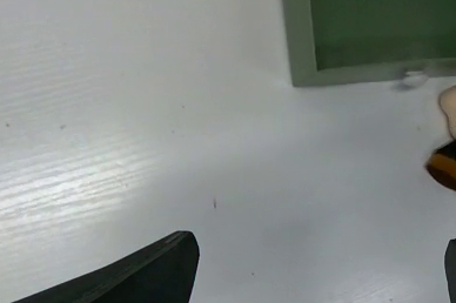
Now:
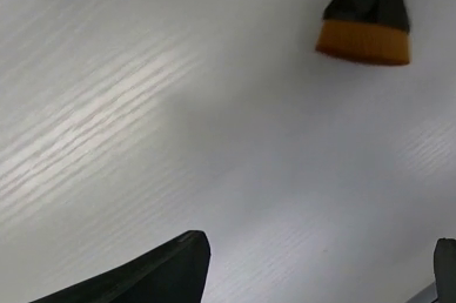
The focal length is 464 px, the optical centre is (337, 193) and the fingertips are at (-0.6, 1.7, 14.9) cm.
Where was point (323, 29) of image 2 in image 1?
[433, 158]
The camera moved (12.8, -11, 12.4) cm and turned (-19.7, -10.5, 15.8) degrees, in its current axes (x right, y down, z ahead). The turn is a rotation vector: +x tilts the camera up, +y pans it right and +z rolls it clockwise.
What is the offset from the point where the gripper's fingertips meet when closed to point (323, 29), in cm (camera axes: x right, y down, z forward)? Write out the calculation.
In image 1: (433, 158)
Lens distortion: small
Without the rotation = (433, 158) rotated by (19.7, 10.5, -15.8) degrees = (501, -63)
Shift in x = 501 - 323 = 178 px
Pixels from centre = 501 - 337 = 164 px
Depth = (focal length × move right - pixels from centre × move ahead) / shift = (464 × 12.8 - 164 × 12.4) / 178 = (5939.2 - 2033.6) / 178 = 3905.6 / 178 = 21.9 cm
Right of the camera = (x - centre x) × depth / focal length = (323 - 337) × 21.9 / 464 = -0.7 cm
Down from the camera = (y - centre y) × depth / focal length = (29 - 193) × 21.9 / 464 = -7.7 cm
Offset = (right, down, depth) - fingertips = (-0.7, -7.7, 21.9) - (-0.6, 1.7, 14.9) = (-0.1, -9.4, 7.0) cm
Between the fingers? no
